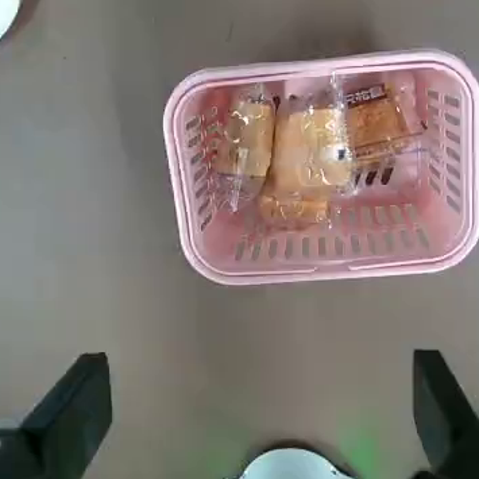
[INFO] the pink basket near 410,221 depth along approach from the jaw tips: 38.6cm
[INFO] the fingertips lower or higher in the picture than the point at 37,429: higher
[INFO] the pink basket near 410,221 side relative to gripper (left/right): right
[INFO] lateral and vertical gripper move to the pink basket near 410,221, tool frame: right by 12.8cm, down by 4.3cm
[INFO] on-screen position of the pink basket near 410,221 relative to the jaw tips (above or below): above
